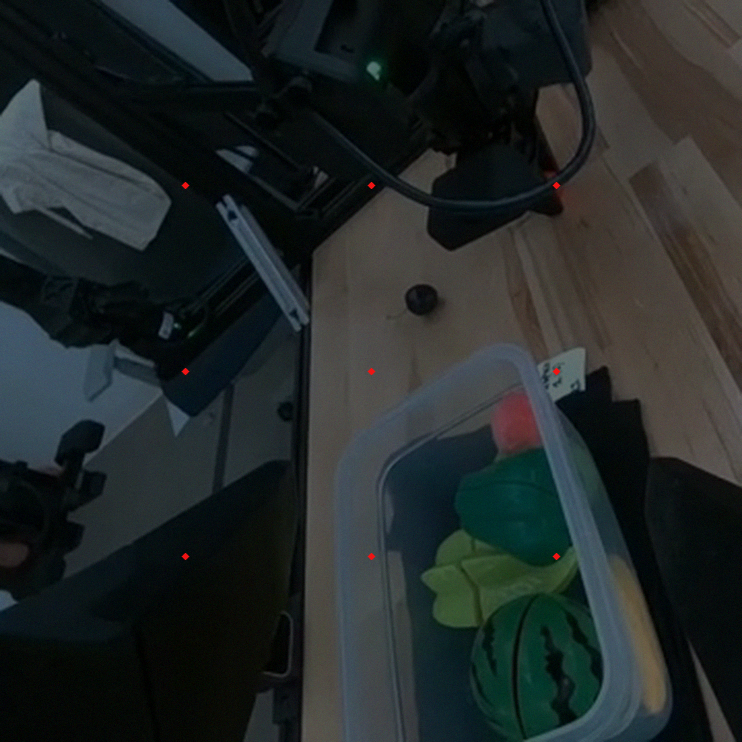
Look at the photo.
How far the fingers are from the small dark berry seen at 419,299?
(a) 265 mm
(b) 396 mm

b

